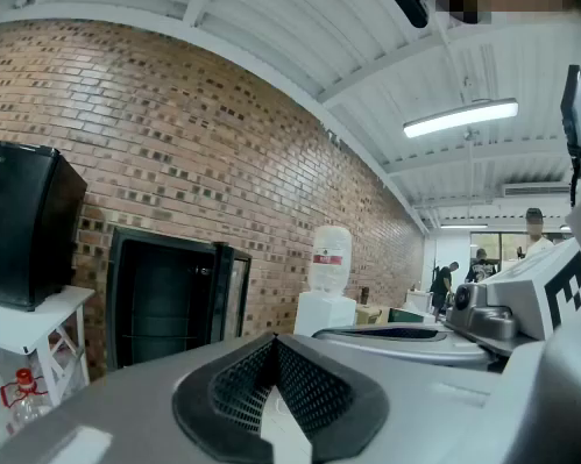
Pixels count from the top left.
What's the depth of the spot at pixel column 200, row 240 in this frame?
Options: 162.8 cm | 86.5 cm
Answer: 86.5 cm
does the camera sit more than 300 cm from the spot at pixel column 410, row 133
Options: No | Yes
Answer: No
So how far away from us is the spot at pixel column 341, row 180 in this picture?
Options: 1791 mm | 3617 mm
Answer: 1791 mm
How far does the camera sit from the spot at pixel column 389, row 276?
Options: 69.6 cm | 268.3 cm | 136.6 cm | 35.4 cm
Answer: 268.3 cm
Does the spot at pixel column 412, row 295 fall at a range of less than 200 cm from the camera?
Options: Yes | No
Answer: No
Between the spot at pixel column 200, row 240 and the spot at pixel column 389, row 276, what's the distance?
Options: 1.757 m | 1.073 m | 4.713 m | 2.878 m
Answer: 2.878 m
